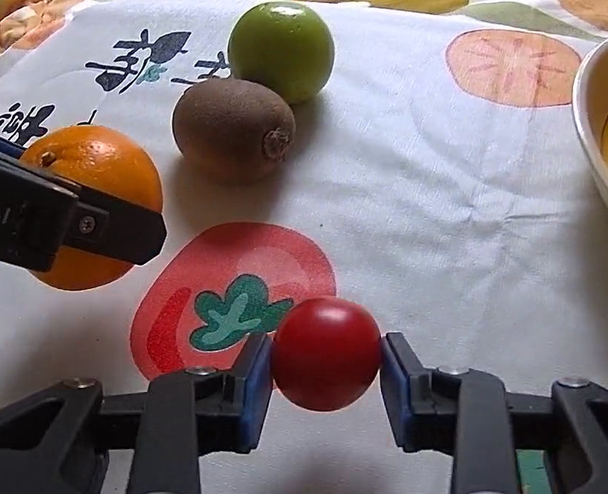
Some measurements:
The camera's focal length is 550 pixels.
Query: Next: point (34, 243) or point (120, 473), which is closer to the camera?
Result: point (34, 243)
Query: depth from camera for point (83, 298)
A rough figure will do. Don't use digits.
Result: twenty-three centimetres
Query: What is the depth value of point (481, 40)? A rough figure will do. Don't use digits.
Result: thirty-one centimetres
